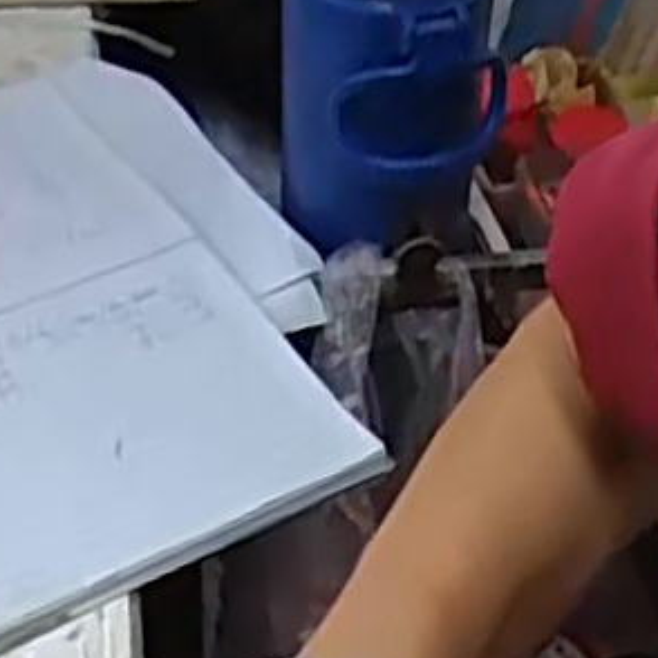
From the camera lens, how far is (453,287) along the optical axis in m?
0.719

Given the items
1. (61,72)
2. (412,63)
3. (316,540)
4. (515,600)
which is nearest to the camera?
(515,600)

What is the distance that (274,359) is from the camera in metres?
0.664

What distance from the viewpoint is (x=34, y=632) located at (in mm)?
539

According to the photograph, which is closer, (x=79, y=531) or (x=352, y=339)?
(x=79, y=531)

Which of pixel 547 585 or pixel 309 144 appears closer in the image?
pixel 547 585

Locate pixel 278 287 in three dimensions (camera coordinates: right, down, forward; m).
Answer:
(-0.024, -0.020, 0.697)

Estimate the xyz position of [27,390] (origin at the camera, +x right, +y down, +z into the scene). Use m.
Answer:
(-0.129, 0.026, 0.623)

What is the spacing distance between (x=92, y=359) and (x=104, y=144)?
0.511ft

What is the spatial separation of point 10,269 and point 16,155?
97 mm

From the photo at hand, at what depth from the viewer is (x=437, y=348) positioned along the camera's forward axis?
73.8 cm

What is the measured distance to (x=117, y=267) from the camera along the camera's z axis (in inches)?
26.74

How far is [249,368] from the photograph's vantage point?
65.5 centimetres

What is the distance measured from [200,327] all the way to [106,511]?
0.120 m

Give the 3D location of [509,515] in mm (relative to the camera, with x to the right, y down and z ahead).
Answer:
(47, 49, 377)

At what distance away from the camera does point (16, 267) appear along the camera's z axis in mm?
668

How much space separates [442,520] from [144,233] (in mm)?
361

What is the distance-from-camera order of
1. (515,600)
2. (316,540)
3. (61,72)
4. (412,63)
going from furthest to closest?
(61,72)
(316,540)
(412,63)
(515,600)

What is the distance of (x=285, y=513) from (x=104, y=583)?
8.5 cm

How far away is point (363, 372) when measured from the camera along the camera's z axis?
0.690 meters

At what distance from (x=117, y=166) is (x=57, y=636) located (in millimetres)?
281

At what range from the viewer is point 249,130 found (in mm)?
939

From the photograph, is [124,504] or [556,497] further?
[124,504]
